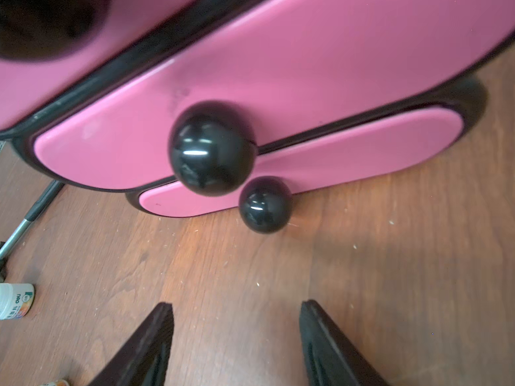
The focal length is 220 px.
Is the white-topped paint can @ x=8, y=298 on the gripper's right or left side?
left
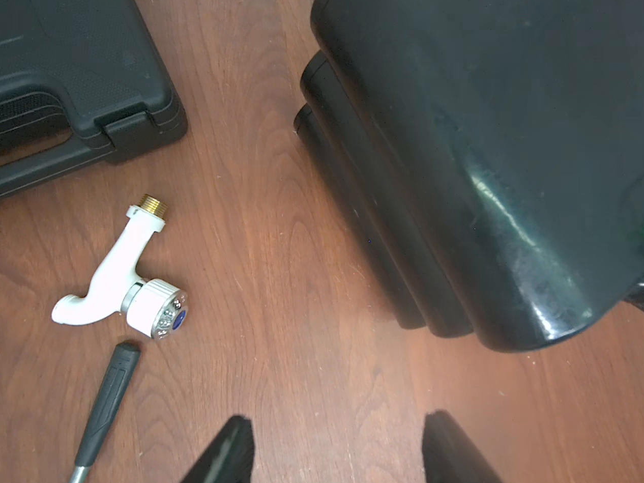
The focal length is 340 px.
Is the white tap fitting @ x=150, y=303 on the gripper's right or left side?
left
